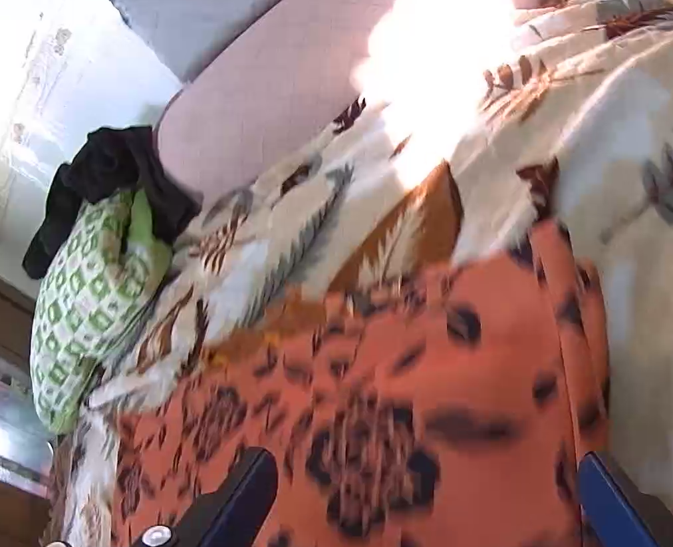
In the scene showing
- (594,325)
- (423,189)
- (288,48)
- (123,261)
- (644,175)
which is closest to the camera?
(594,325)

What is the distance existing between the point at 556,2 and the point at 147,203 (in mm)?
673

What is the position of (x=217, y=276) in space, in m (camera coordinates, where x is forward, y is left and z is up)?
(0.508, 0.153, 0.000)

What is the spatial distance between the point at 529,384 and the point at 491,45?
0.38m

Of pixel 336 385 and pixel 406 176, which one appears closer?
pixel 336 385

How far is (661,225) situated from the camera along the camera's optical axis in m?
0.17

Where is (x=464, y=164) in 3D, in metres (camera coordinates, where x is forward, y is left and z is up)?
(0.302, -0.096, 0.087)

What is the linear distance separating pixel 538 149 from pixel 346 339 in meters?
0.19

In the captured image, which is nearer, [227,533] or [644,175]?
[227,533]

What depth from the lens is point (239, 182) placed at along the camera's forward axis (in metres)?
0.57

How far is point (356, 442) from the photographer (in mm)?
195

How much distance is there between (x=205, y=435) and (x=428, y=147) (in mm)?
313

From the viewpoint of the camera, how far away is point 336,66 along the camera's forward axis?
18.16 inches

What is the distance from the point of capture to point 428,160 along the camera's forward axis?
34.0 cm

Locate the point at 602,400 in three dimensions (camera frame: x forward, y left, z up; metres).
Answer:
(0.127, -0.101, -0.047)

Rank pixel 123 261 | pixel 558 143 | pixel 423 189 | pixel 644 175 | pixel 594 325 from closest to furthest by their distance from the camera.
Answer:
pixel 594 325, pixel 644 175, pixel 558 143, pixel 423 189, pixel 123 261

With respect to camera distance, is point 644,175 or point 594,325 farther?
point 644,175

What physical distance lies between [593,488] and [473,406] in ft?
0.29

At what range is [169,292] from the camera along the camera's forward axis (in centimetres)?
61.9

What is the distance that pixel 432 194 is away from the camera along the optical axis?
12.28 inches

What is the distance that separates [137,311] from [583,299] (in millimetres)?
619

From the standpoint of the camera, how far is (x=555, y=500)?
0.12 metres

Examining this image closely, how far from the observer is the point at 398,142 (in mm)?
392
